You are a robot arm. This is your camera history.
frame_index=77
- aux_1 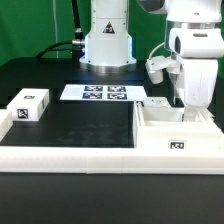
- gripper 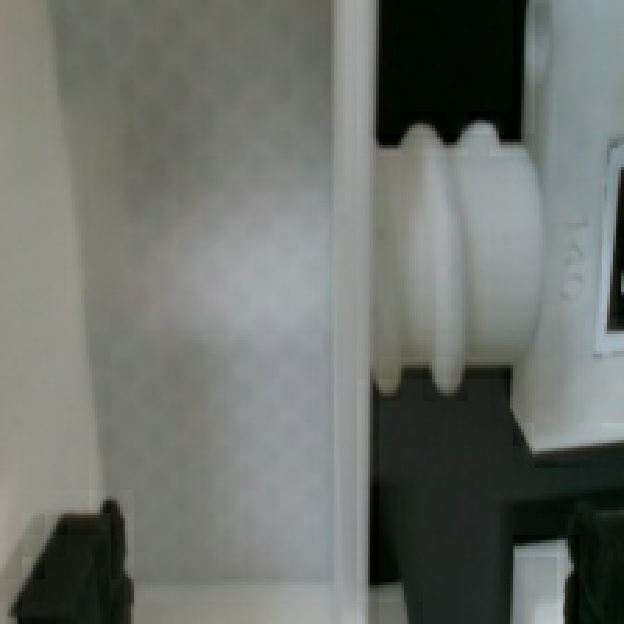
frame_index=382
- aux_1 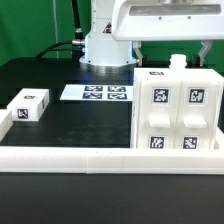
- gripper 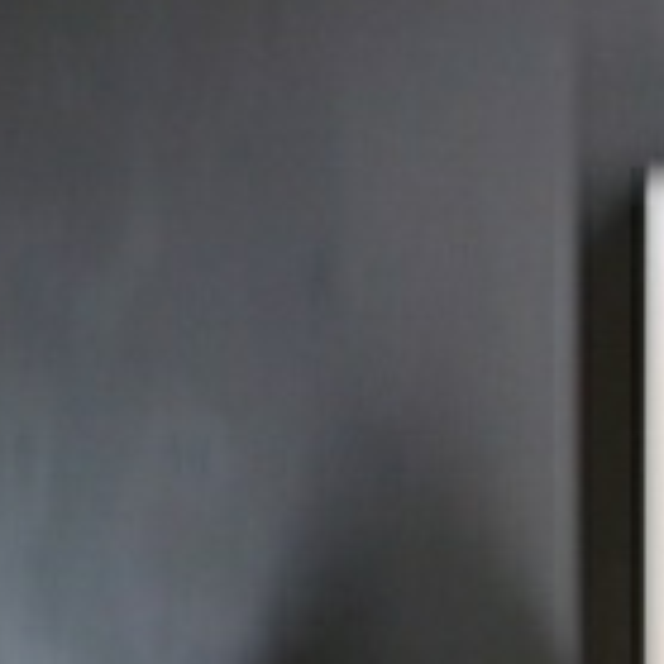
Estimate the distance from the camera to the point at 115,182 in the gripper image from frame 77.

About 9.8cm

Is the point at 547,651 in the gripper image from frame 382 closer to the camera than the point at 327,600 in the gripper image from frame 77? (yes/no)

No

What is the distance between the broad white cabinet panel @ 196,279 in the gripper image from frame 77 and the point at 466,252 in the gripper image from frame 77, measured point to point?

About 6.3cm

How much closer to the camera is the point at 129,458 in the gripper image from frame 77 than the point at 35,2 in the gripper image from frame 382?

14.4cm

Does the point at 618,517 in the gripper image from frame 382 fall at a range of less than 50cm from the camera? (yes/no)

Yes

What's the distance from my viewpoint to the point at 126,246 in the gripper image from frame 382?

About 26.1cm

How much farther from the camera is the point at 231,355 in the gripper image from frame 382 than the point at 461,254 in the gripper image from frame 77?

20.1cm

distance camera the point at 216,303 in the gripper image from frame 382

About 26.1cm

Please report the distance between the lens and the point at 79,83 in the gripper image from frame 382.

About 25.7cm

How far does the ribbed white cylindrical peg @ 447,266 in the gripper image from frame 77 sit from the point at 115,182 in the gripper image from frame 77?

About 7.4cm

